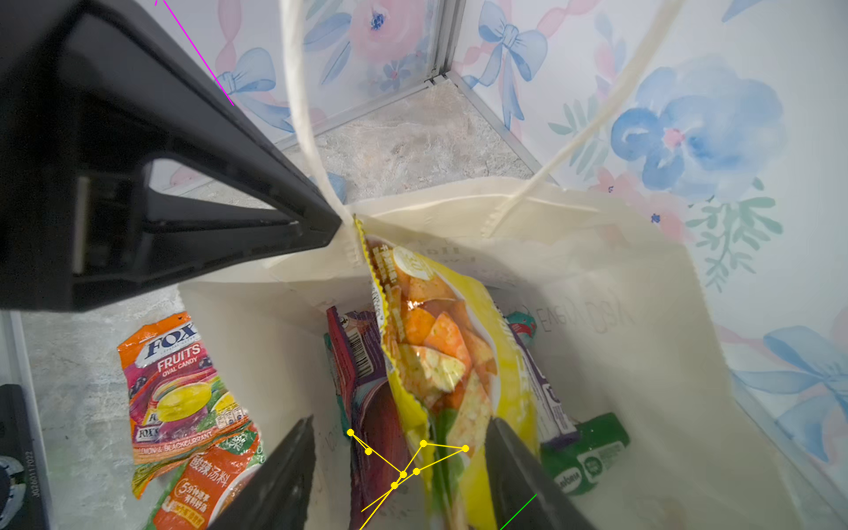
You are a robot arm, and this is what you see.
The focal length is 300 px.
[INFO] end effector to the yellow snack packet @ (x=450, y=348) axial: 3.1 cm
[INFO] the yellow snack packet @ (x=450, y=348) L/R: right
